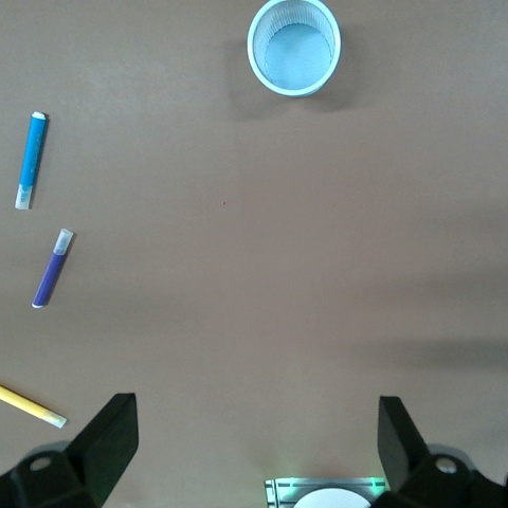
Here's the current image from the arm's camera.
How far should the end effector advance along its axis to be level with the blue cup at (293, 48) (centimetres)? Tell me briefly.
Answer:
34.7 cm ahead.
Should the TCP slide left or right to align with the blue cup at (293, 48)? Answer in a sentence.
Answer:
For the blue cup at (293, 48), it's right.
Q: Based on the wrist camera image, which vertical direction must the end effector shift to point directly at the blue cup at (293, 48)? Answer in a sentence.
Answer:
The answer is up.
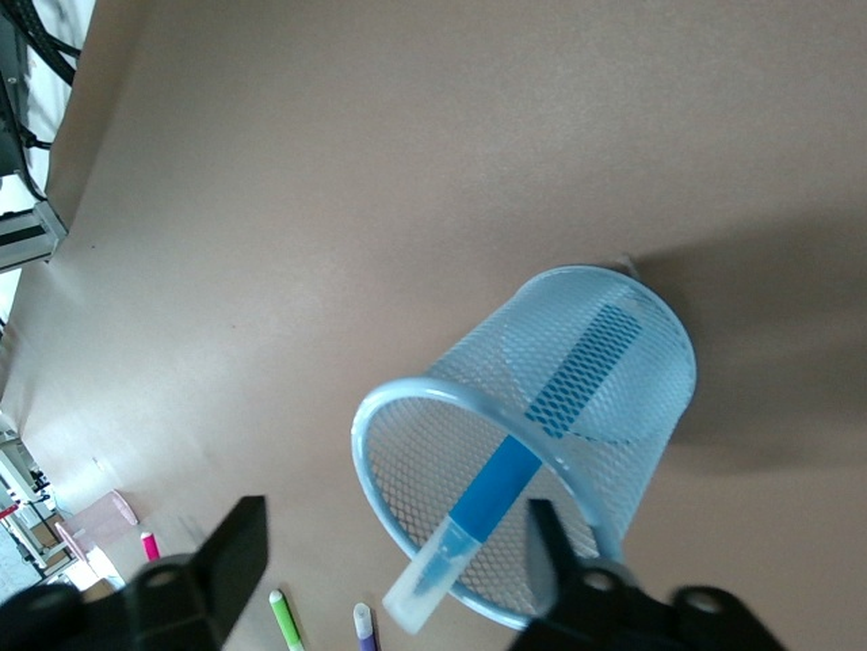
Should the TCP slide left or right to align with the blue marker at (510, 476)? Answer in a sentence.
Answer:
For the blue marker at (510, 476), it's right.
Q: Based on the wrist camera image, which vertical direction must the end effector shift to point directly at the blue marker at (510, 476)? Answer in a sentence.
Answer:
The answer is up.
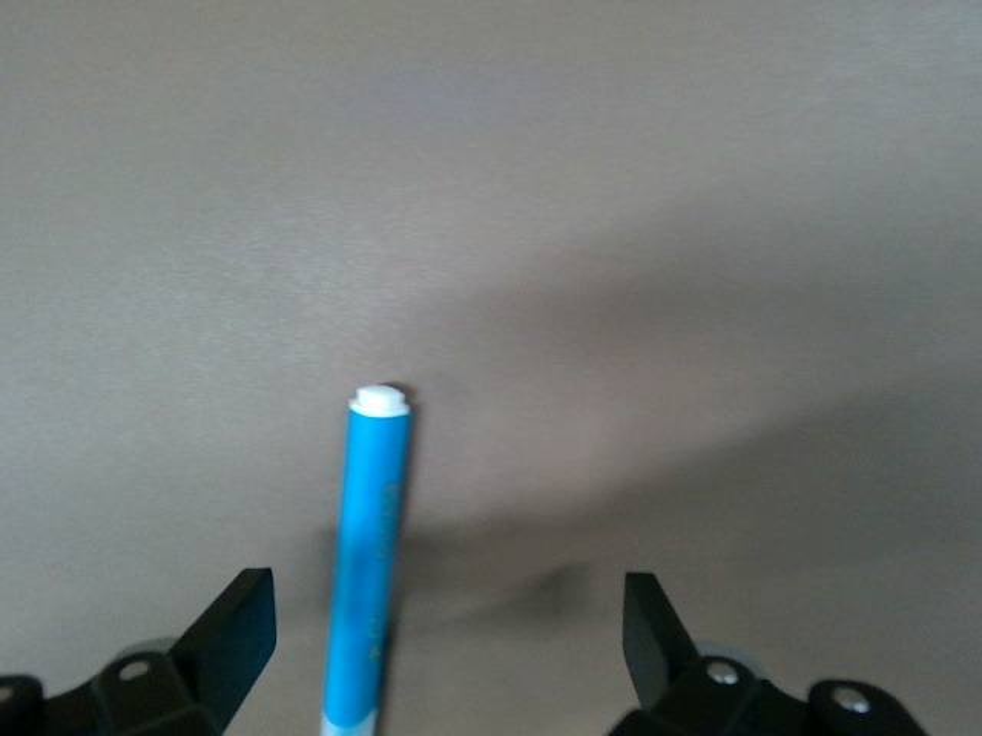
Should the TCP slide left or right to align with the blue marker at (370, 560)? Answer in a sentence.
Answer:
For the blue marker at (370, 560), it's left.
